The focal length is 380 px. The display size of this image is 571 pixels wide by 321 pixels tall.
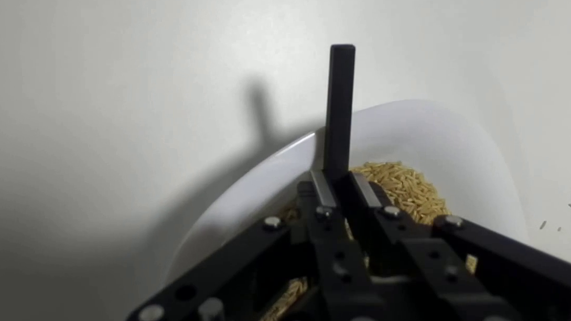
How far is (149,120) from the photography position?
18.0cm

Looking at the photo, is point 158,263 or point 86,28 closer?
point 86,28

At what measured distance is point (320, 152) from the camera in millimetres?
170

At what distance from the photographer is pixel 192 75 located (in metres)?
0.186

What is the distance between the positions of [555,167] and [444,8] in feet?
0.512

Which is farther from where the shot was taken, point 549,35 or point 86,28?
point 549,35

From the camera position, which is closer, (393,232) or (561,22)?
(393,232)

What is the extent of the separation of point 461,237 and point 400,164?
97 mm

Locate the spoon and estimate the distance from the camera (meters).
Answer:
(341,98), 0.155 meters

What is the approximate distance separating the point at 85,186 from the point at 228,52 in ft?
0.307

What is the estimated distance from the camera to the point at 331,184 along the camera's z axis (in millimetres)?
156

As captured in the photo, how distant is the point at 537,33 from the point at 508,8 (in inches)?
1.32

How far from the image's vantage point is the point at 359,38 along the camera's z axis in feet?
0.720

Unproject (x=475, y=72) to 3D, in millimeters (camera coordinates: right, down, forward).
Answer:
(126, -59, 256)

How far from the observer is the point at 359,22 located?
0.716 ft

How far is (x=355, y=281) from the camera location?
0.090 meters

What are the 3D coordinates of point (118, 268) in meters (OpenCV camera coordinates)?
(-0.081, 0.052, 0.182)

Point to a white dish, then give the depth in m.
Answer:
(483,177), 0.221 m

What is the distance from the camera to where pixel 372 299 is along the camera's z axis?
8.4 centimetres

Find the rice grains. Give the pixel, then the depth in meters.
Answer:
(410, 190), 0.210 meters
